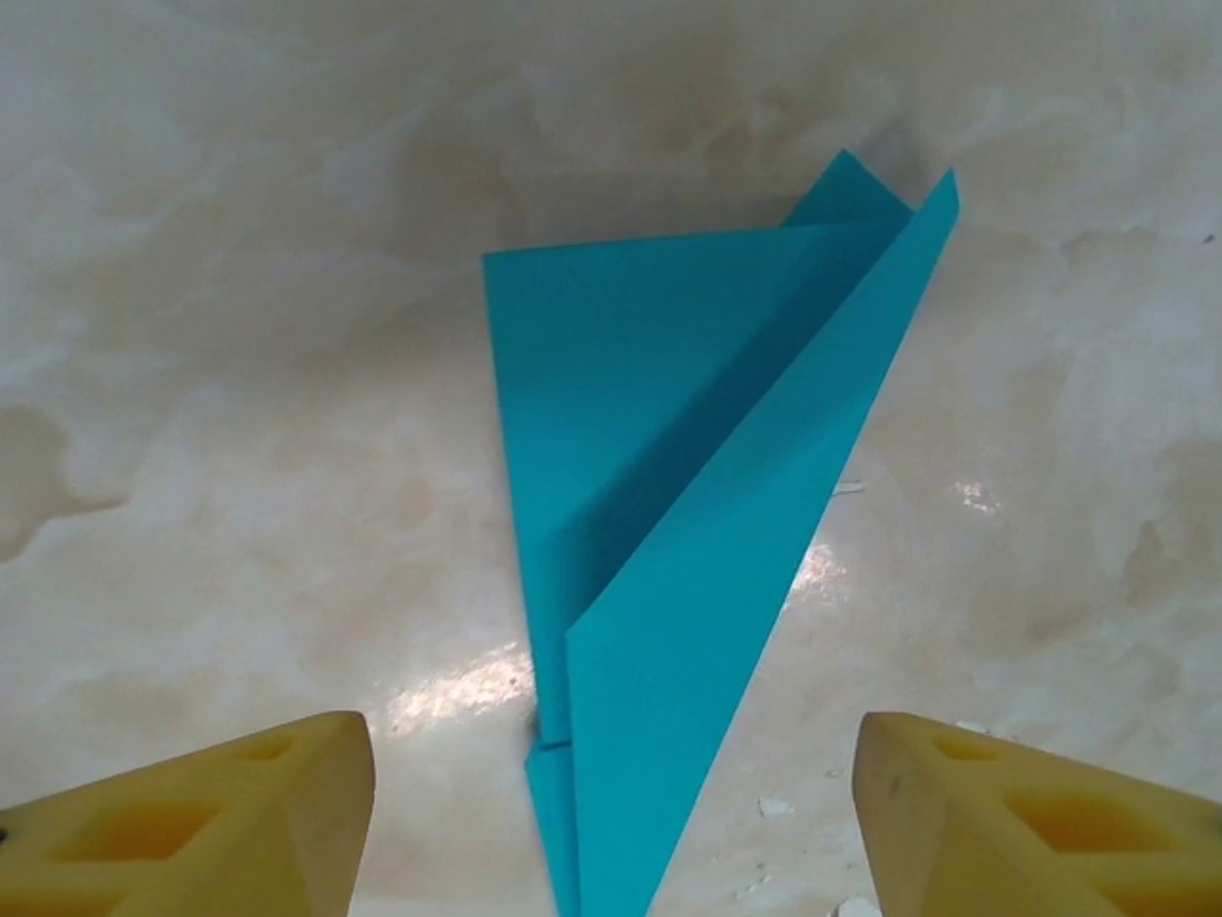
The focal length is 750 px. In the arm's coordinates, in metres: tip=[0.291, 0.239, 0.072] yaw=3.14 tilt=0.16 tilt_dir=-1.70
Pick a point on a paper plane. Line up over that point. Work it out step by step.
Paper plane: at (688, 535)
Spot straight below the gripper: (608, 590)
Error right in the image ≈ 0.015 m
Error up in the image ≈ 0.009 m
Image right, in the arm's axes = (cos(yaw), sin(yaw)) = (cos(3.14), sin(3.14)) = (-1.000, 0.002)
Image up, in the arm's axes = (-sin(yaw), cos(yaw)) = (-0.002, -1.000)
Move = error right · image right + error up · image up = 0.015 · (-1.000, 0.002) + 0.009 · (-0.002, -1.000) = (-0.015, -0.009) m
Goal = tip + move = (0.291, 0.239) + (-0.015, -0.009) = (0.276, 0.230) m
Length of the move = √((-0.015)² + (-0.009)²) = 0.017 m
Lined up before the move (within 0.02 m)? 0.017 < 0.02, so yes
